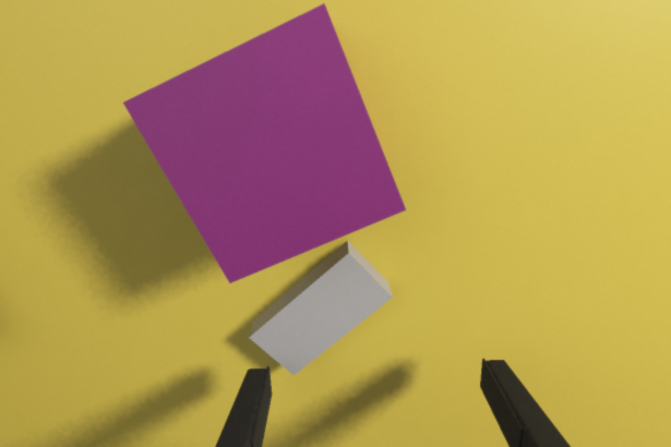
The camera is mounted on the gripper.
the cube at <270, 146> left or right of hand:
left
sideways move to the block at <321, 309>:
left 1.8 cm
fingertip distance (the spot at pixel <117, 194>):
10.1 cm
